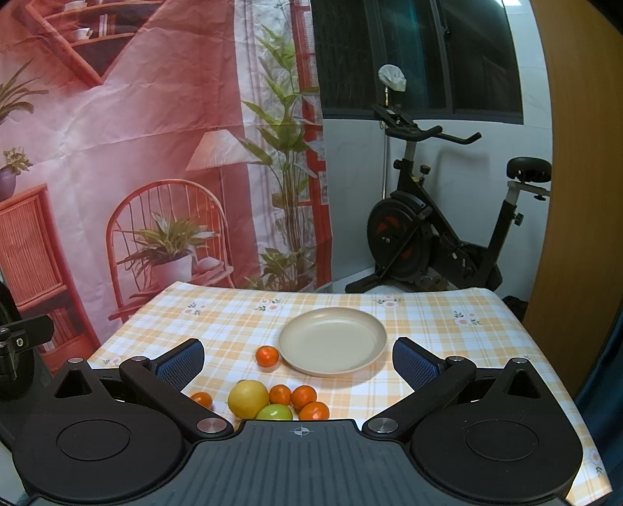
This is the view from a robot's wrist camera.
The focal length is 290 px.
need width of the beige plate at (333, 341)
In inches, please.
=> That'd be about 7.8 in.
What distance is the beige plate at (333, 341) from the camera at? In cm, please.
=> I'd say 53.0 cm.
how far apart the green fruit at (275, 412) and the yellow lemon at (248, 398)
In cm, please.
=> It comes to 4.3 cm.
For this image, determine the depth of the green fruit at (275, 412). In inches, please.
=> 13.8 in.
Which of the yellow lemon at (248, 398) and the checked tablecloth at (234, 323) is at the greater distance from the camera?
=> The checked tablecloth is further.
